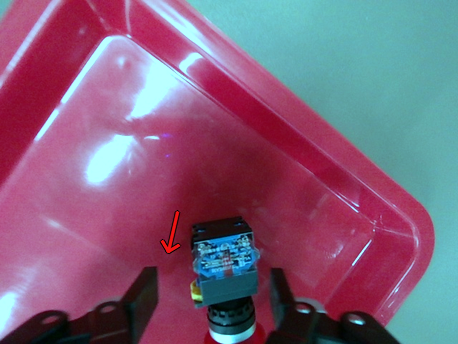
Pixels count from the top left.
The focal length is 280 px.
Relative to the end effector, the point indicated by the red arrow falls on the left.
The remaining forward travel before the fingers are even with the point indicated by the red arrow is 10mm.
